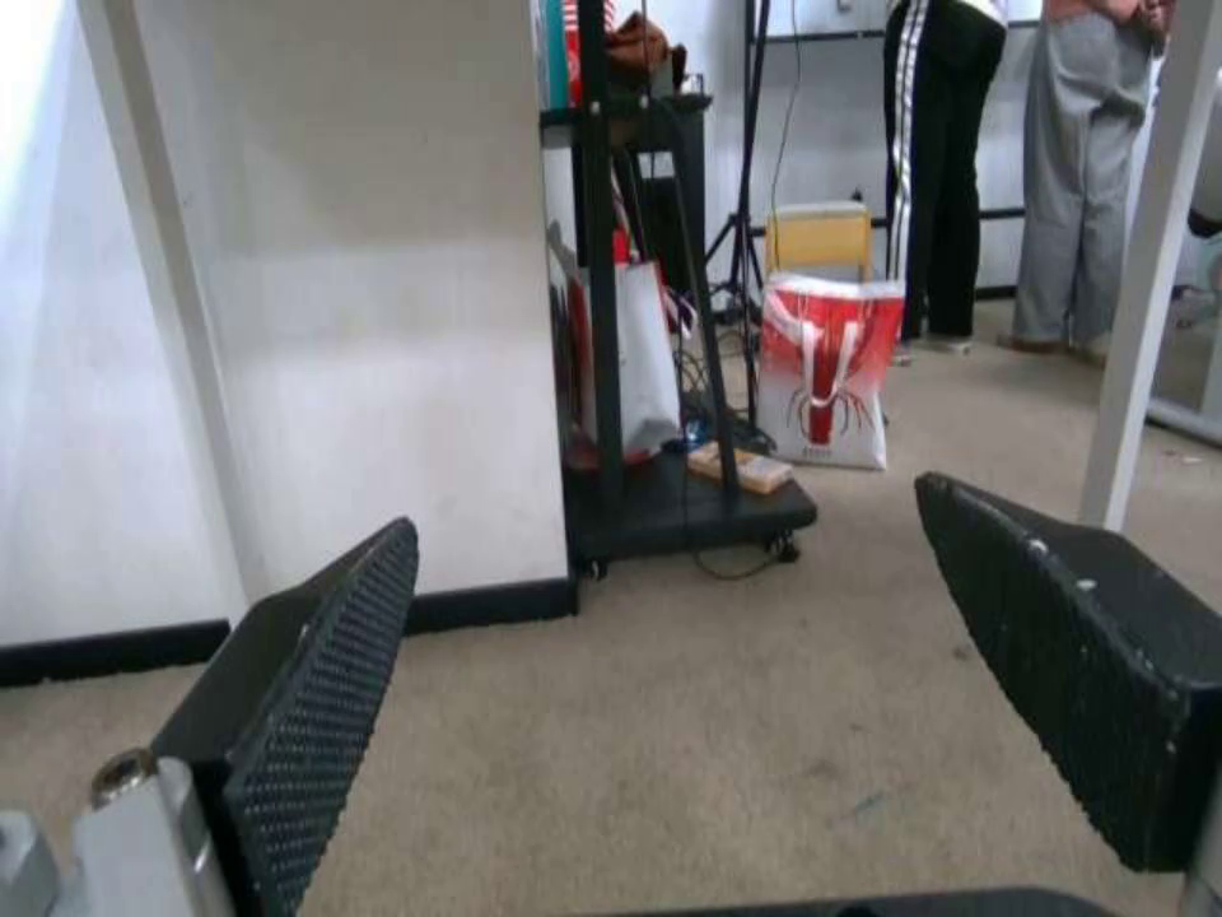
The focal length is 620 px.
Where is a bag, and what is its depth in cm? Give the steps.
Location: (829, 333)
Edge pixels: (761, 365), (883, 375)
Apparent size = √((883 - 761)² + (375 - 365)²) = 122 px
Actual size ≈ 25.5 cm
Distance = focal length · actual size / apparent size = 620 · 25.5 / 122 = 129.6 cm
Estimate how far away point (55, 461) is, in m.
0.834
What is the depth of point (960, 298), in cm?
222.2
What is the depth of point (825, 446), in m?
1.391
